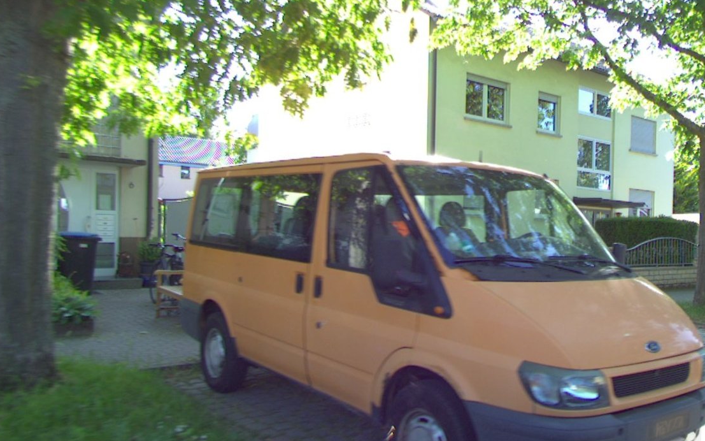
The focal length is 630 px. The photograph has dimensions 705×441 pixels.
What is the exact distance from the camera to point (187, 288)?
647cm

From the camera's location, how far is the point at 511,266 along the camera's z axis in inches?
136

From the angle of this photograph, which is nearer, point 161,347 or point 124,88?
point 124,88

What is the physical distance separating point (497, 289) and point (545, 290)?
0.28 m

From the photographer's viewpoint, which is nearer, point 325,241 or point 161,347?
point 325,241

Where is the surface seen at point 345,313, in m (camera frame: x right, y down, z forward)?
(-0.04, 0.58, 4.10)

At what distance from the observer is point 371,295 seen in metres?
3.89

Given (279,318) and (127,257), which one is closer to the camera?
(279,318)

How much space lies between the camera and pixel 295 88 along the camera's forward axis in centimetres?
635

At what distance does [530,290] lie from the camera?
129 inches

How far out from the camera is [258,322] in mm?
5088

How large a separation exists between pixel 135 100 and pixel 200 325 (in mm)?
2104

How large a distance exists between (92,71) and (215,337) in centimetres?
281

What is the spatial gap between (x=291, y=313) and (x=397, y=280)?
138cm

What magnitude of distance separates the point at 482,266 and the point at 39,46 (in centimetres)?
336

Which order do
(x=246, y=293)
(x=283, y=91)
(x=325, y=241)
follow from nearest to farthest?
(x=325, y=241) < (x=246, y=293) < (x=283, y=91)

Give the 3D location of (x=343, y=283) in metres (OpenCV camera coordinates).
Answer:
(-0.06, 0.40, 4.15)

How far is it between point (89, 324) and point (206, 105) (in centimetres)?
356

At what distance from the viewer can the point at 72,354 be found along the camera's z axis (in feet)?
22.1

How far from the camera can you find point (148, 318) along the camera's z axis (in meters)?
9.28

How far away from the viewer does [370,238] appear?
3953mm

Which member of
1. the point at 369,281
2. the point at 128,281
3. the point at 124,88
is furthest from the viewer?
the point at 128,281

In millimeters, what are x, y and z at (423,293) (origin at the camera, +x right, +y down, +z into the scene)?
(399, 395, 3499)
